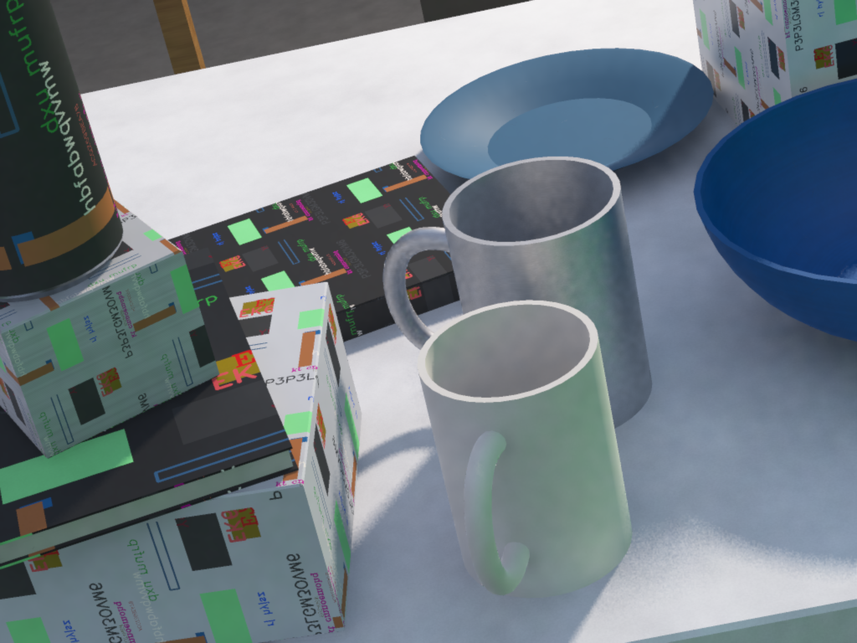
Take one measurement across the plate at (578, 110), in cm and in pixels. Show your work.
Actual span: about 16.2 cm
Endpoints: (426, 119), (711, 104)
Apparent span = sqrt((711 - 426)^2 + (119 - 104)^2) = 285 px
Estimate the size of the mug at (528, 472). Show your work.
Actual span: about 11.4 cm
Endpoints: (499, 303), (550, 595)
Apparent span = sqrt((550 - 499)^2 + (595 - 303)^2) = 296 px
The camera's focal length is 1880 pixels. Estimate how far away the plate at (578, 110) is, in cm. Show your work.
Distance = focal length * actual span / apparent span = 1880 * 16.2 / 285 = 106.9 cm
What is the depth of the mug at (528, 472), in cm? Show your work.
Distance = focal length * actual span / apparent span = 1880 * 11.4 / 296 = 72.4 cm
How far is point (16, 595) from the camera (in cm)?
71.8
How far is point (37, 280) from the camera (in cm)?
69.5
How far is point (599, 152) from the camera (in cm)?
101.8
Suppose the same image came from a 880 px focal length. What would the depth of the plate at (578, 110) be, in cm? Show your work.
Distance = focal length * actual span / apparent span = 880 * 16.2 / 285 = 50.0 cm
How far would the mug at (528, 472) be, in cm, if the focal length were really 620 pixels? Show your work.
Distance = focal length * actual span / apparent span = 620 * 11.4 / 296 = 23.9 cm
